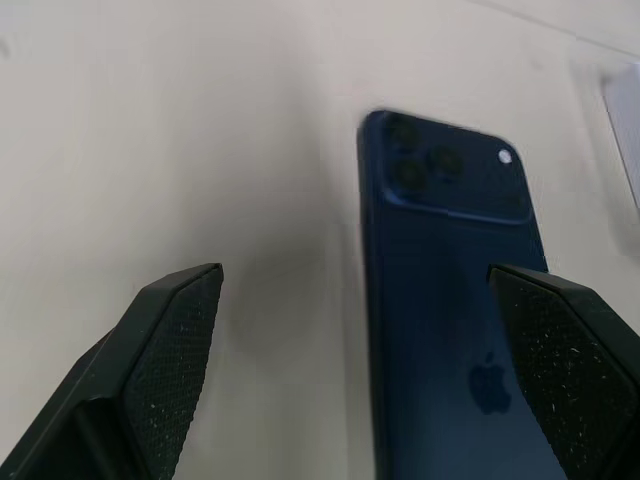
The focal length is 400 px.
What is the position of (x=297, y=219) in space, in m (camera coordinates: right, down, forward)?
(-0.007, -0.007, 0.132)

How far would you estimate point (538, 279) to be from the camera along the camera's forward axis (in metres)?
0.081

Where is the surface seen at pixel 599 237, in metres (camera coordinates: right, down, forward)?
(0.142, -0.002, 0.197)

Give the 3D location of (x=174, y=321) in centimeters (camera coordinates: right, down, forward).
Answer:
(-2.6, 1.4, 7.0)

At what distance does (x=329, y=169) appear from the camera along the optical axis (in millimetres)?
145

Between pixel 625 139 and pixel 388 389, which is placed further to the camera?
pixel 625 139

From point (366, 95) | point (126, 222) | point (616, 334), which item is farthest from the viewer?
point (366, 95)

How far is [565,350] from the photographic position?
0.229 feet

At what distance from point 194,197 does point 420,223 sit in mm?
76

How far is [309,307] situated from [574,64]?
0.243 m

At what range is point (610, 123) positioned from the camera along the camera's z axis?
237 millimetres

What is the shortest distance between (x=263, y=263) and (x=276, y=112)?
59mm

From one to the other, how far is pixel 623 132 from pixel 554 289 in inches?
8.51

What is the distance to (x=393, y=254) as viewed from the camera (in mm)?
129

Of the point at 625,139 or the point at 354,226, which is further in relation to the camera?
the point at 625,139

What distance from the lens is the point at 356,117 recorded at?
15.7 cm

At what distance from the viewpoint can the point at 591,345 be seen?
6.3 cm

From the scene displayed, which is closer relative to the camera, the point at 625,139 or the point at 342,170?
the point at 342,170

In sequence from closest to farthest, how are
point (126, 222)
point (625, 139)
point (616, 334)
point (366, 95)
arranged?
1. point (616, 334)
2. point (126, 222)
3. point (366, 95)
4. point (625, 139)

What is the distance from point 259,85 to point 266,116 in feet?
0.043

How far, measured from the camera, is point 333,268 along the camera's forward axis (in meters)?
0.131

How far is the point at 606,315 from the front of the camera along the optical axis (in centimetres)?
6.7

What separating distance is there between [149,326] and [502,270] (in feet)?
0.262
